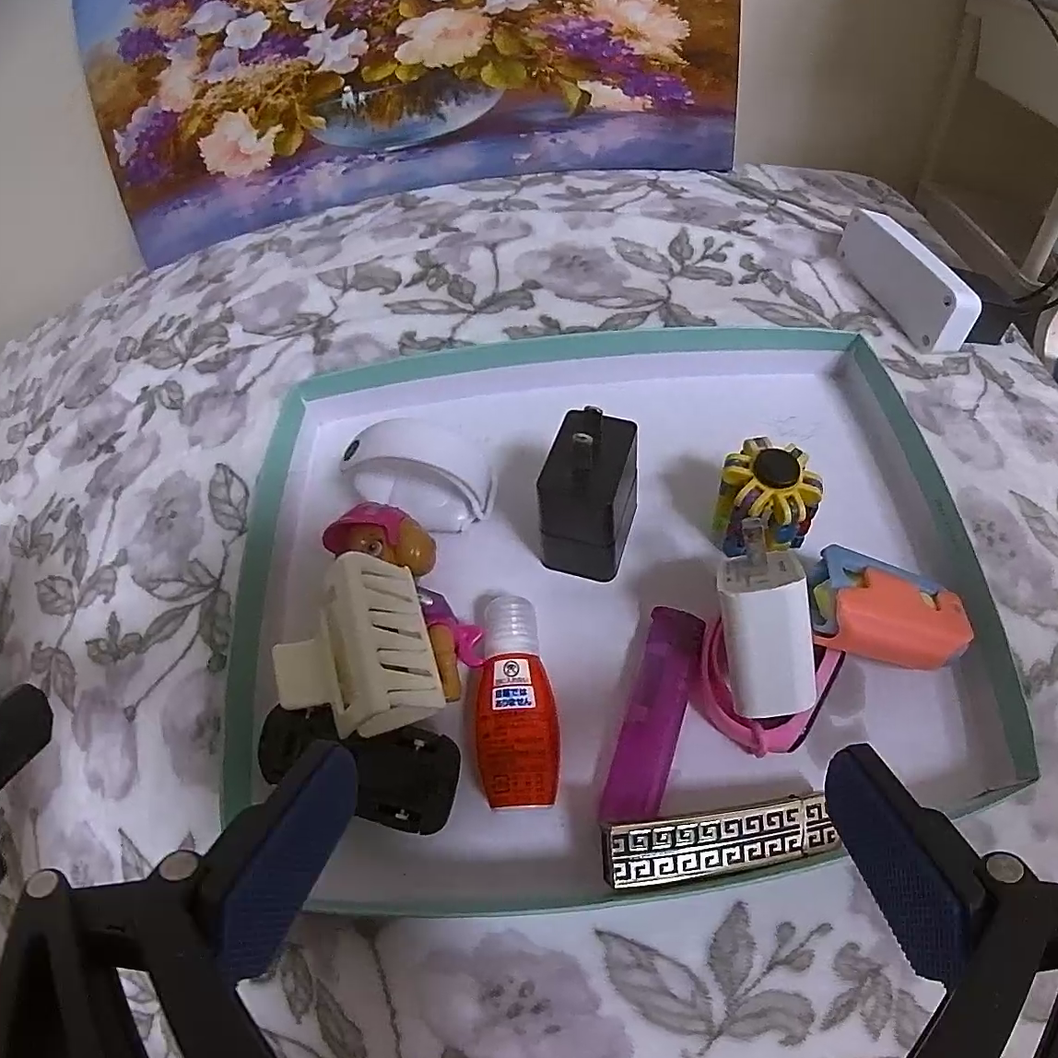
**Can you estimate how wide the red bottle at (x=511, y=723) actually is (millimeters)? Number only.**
28

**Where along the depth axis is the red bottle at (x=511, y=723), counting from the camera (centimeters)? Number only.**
17.9

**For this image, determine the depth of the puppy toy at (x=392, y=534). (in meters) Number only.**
0.196

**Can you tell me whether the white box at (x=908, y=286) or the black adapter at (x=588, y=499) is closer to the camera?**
black adapter

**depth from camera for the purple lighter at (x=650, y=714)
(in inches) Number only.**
7.5

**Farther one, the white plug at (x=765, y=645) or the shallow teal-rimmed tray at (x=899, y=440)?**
shallow teal-rimmed tray

